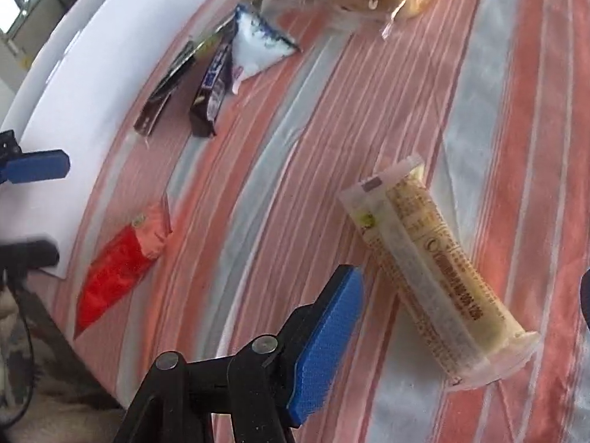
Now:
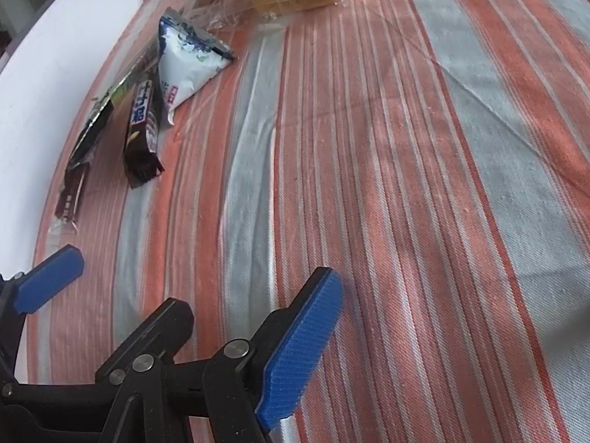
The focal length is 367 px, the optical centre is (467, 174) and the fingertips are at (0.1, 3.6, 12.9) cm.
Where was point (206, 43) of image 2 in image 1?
[276, 32]
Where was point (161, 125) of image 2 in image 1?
[227, 91]
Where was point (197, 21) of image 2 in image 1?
[277, 4]
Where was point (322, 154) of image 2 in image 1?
[316, 184]
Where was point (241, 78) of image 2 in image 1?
[298, 72]
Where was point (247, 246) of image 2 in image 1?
[245, 229]
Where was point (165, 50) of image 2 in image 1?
[238, 33]
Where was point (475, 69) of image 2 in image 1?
[470, 155]
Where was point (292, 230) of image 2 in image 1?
[274, 235]
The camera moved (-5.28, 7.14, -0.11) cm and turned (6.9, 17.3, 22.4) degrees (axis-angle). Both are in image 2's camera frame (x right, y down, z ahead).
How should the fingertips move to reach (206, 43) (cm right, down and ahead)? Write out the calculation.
Same point in image 1: (276, 32)
Lens distortion: too large to triangulate
Depth: about 16.7 cm
Right of the camera: about -15.6 cm
Down from the camera: about -7.8 cm
Offset = (right, down, depth) - fingertips = (-15.6, -7.8, 16.7) - (0.1, 3.6, 12.9) = (-15.7, -11.4, 3.8) cm
If I closed now, would that point be between the fingertips? no
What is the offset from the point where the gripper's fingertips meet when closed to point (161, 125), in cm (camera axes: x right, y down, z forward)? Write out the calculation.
Same point in image 1: (227, 91)
Lens distortion: too large to triangulate
Depth: about 15.9 cm
Right of the camera: about -18.1 cm
Down from the camera: about -2.9 cm
Offset = (right, down, depth) - fingertips = (-18.1, -2.9, 15.9) - (0.1, 3.6, 12.9) = (-18.2, -6.5, 3.0) cm
If I closed now, would that point be between the fingertips? no
